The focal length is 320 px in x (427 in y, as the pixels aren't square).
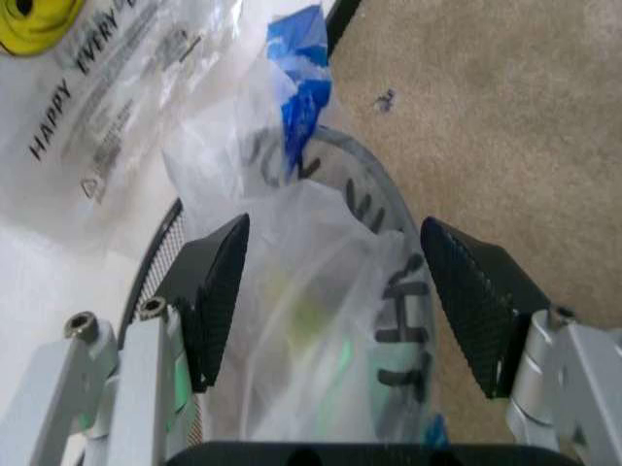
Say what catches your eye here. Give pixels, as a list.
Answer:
- bag (321, 320)

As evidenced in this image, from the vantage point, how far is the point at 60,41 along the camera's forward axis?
12.56 inches

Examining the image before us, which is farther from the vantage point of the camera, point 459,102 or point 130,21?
point 459,102

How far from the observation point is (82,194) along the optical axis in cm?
37.1

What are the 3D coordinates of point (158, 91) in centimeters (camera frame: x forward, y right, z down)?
(41.4, -20.0, -14.4)

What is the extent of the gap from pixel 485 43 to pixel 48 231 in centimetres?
63.3

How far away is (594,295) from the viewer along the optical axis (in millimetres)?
333

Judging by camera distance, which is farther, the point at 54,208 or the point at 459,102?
the point at 459,102

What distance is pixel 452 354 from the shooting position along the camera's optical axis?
0.368m

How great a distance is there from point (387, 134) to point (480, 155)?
0.475ft

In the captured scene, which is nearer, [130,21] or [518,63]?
[130,21]

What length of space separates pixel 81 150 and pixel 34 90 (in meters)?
0.063

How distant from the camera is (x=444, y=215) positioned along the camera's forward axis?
0.435m

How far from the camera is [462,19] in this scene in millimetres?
528

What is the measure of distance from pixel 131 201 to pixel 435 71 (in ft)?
1.624

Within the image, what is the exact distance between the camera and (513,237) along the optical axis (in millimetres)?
383

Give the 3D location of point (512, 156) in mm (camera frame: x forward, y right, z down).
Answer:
(418, 271, -80)

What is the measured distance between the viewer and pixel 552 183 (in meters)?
0.386
